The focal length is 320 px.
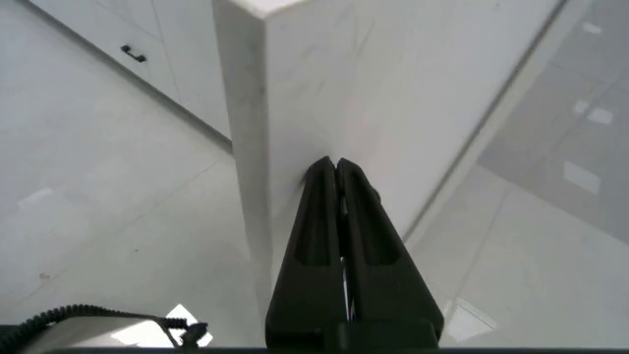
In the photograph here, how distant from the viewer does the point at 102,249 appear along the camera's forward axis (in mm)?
768

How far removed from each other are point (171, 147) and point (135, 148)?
10.8 centimetres

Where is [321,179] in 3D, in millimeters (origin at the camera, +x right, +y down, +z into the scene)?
(2, 0, 109)

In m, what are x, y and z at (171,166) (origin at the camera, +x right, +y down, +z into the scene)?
(-0.430, -0.039, 0.942)

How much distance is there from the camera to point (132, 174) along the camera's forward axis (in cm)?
91.2

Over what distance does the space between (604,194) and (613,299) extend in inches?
11.11

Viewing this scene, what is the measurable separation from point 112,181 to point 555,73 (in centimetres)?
120.2

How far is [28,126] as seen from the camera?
3.227ft

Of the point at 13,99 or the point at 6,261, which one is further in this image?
the point at 13,99

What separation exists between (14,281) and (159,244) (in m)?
0.30

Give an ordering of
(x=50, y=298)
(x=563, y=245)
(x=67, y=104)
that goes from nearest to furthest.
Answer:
(x=50, y=298)
(x=563, y=245)
(x=67, y=104)

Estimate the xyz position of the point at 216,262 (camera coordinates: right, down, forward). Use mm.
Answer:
(-243, 200, 775)

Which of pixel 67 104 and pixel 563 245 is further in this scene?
pixel 67 104

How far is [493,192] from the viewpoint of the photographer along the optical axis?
95.4 cm

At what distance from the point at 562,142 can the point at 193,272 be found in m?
1.02

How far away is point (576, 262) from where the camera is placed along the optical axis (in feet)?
2.70

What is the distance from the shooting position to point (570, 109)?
2.661ft

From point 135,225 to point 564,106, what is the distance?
1.14 m

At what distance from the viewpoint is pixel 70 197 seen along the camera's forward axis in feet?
2.77

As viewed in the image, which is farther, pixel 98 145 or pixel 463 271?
pixel 98 145

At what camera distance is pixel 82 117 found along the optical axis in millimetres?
1022

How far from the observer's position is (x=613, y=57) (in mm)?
712

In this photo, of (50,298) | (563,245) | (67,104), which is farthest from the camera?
(67,104)
